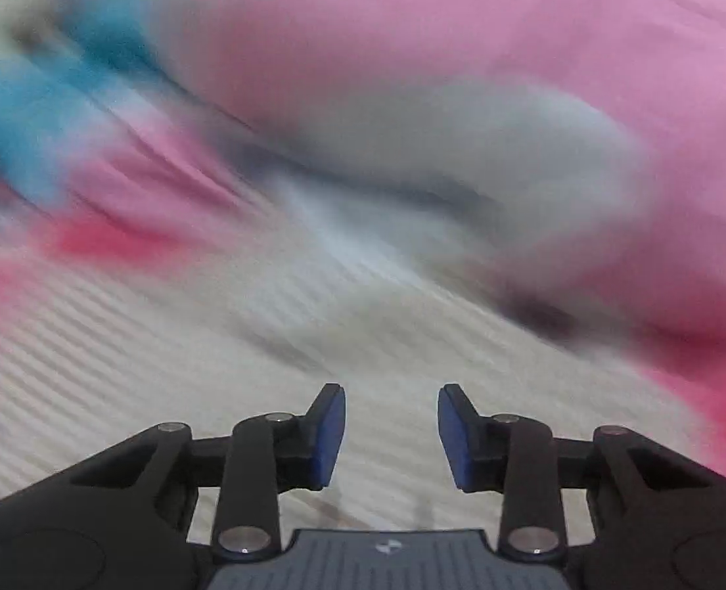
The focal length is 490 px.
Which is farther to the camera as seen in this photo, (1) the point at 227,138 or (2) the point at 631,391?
(1) the point at 227,138

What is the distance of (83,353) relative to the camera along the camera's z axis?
10.53 inches

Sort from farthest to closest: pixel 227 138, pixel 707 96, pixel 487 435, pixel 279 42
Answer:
pixel 227 138 > pixel 279 42 > pixel 707 96 > pixel 487 435

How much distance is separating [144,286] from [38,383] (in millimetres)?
105

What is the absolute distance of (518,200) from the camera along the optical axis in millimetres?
278

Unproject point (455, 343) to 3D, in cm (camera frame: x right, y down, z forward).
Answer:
(5.2, 2.7, 27.2)

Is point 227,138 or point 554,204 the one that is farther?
point 227,138

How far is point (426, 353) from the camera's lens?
273 millimetres

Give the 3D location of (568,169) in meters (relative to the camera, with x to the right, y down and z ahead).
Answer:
(0.115, -0.070, 0.251)

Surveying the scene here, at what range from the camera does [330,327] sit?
0.28 m

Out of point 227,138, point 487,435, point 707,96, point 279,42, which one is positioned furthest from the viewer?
point 227,138

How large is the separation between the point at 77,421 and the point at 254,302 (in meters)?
0.13

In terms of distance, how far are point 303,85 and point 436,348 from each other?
193 mm

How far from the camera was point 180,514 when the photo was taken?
0.07 meters

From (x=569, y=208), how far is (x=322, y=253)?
156mm

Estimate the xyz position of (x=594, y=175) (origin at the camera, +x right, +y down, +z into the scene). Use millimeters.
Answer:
(128, -66, 244)

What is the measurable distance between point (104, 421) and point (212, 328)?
8.7 cm

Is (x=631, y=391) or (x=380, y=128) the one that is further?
(x=380, y=128)

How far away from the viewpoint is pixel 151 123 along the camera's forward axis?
443mm

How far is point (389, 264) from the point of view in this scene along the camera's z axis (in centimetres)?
29.0

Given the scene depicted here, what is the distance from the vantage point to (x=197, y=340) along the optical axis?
10.63 inches

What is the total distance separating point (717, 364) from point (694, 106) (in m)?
0.17

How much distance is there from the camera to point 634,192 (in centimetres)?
23.4
